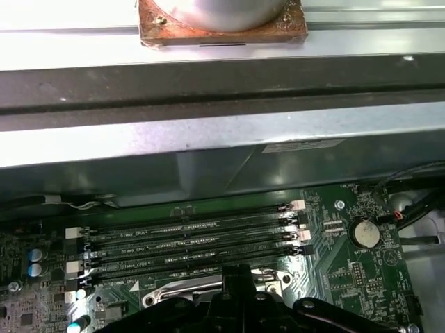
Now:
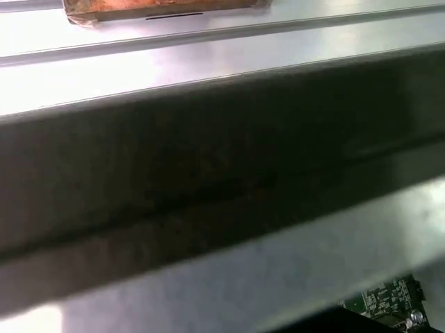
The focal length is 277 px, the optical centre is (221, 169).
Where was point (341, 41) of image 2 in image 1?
hidden
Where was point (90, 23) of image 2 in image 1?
[156, 46]
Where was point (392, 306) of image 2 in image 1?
[390, 315]
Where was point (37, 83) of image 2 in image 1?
hidden
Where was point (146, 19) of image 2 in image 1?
[199, 46]
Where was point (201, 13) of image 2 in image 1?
[245, 44]
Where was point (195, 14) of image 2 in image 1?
[239, 45]
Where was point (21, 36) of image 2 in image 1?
[105, 52]
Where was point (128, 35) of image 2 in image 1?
[184, 57]
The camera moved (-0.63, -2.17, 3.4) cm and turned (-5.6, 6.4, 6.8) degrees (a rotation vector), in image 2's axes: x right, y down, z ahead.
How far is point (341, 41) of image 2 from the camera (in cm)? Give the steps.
Match in image 1: hidden, so can't triangulate
Estimated depth ≈ 23.5 cm
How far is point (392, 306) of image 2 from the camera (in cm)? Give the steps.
Match in image 1: (390, 315)
Lens distortion: small
With the camera's turn undone = (390, 315) rotated by (5.6, -6.4, -6.8) degrees = (357, 258)
Parallax in y = 258 - 306 = -48 px
Pixels from centre = 258 - 169 = 89 px
Depth = (focal length × move down - pixels from centre × move ahead) / parallax = (277 × (-2.17) - 89 × 3.4) / (-48) = (-601.09 - 302.6) / (-48) = -903.69 / (-48) = 18.8 cm
